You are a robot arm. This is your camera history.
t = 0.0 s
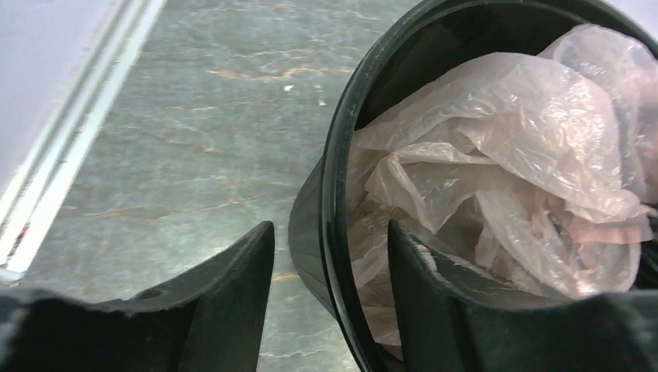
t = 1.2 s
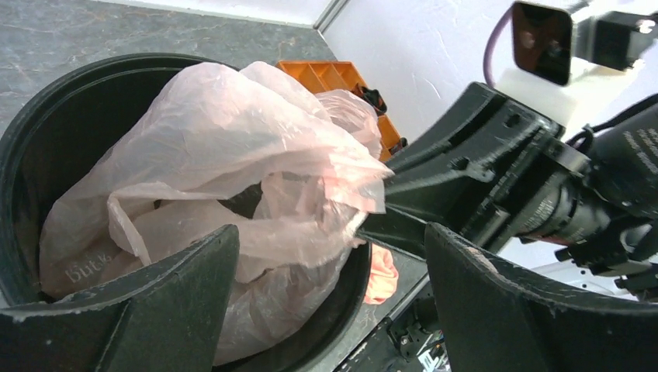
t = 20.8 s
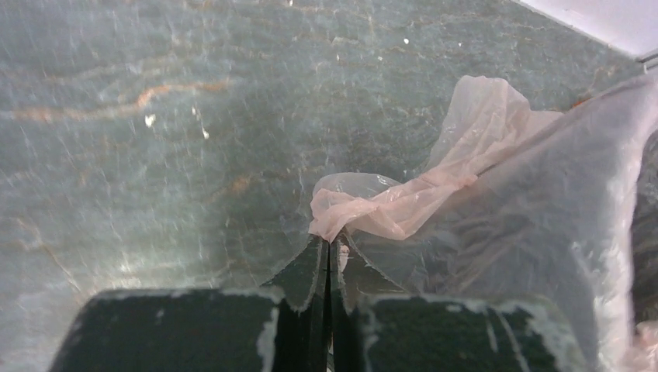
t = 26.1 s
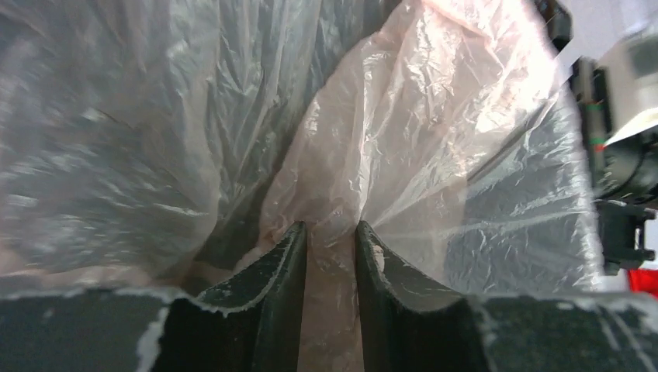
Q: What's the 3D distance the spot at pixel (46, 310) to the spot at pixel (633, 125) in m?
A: 0.239
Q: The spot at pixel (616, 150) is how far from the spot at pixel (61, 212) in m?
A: 0.298
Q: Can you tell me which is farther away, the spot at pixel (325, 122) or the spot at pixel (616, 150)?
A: spot at pixel (616, 150)
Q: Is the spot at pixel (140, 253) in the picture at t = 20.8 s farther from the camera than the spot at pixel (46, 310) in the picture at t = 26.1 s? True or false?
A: True.
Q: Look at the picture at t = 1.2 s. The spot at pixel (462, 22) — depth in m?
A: 0.757
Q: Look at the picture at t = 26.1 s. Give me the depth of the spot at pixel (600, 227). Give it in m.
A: 0.402
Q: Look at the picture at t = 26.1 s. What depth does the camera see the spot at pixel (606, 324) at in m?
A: 0.031
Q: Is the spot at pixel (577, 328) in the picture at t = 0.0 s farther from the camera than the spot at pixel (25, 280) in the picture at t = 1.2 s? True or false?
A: False.
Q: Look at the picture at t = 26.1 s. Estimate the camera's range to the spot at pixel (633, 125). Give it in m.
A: 0.175
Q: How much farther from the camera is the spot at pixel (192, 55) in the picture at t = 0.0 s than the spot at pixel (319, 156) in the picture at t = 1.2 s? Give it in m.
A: 0.253
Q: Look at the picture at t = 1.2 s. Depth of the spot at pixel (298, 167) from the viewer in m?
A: 0.167
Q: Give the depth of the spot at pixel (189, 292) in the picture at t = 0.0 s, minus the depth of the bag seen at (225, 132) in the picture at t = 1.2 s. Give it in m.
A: -0.094
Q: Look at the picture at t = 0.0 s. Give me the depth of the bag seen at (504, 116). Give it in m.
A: 0.175
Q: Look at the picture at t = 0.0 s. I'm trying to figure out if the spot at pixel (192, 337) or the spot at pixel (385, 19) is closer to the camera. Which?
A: spot at pixel (192, 337)
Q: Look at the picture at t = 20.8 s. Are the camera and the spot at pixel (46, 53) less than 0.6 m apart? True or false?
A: True.
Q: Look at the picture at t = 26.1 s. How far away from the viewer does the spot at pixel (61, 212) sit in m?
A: 0.145
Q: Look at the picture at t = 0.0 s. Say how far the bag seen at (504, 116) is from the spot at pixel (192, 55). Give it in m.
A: 0.383
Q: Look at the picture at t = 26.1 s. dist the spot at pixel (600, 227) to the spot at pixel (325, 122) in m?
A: 0.412
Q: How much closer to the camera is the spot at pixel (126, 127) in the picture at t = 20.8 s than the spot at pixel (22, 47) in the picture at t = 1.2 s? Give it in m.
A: 0.156
